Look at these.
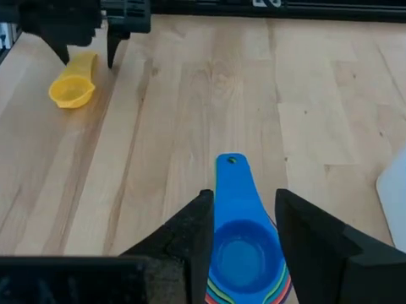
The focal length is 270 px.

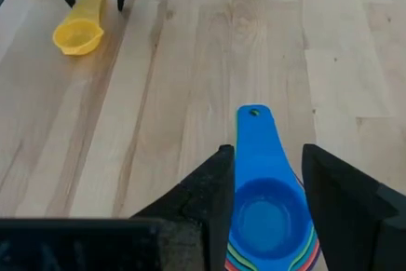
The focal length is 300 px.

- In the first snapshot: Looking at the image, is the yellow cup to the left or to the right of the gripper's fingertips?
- Left
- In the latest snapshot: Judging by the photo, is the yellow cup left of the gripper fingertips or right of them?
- Left
